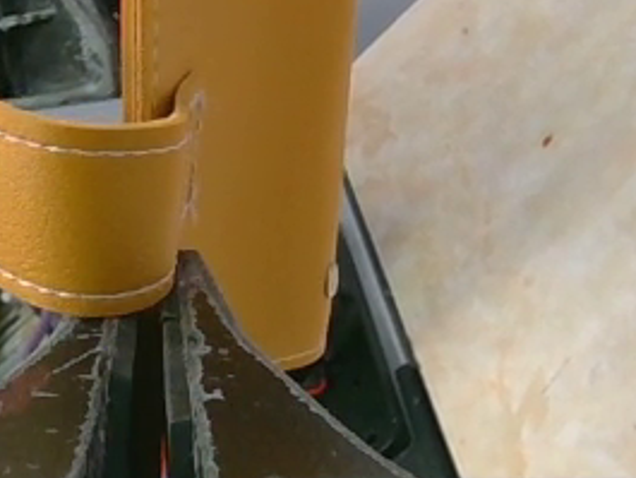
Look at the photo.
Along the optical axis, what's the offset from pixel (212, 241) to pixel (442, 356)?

36.9 cm

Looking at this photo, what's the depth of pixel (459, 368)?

51.2 cm

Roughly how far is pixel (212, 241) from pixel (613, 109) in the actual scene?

41.7 cm

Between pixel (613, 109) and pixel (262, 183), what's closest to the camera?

pixel (262, 183)

